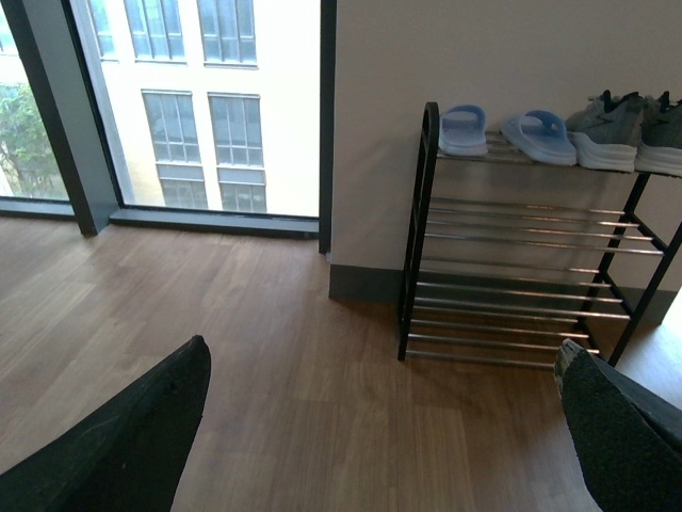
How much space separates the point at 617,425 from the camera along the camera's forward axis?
0.08m

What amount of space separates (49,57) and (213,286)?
0.82 metres

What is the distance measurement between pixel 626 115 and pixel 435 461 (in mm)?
657

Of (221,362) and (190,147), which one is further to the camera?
(190,147)

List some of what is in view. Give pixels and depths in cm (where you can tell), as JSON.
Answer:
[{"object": "sandals", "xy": [538, 138], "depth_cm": 75.0}, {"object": "rack", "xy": [522, 268]}]

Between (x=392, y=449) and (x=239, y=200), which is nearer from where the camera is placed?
(x=392, y=449)

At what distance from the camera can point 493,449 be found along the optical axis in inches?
30.46

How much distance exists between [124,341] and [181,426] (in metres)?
1.02

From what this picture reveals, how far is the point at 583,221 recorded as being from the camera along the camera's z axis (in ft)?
3.16

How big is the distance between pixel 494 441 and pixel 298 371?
1.350 feet

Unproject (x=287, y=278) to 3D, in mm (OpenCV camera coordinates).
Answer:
(-149, 47, 1206)

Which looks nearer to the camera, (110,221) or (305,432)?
(305,432)

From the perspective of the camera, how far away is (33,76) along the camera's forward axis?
1216 millimetres

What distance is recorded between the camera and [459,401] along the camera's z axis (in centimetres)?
86.1

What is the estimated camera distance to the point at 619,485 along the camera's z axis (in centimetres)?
7.8

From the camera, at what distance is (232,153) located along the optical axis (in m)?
1.49

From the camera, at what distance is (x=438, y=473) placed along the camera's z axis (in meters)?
0.73

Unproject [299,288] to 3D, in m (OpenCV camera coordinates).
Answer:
(-0.110, 0.072, 1.168)
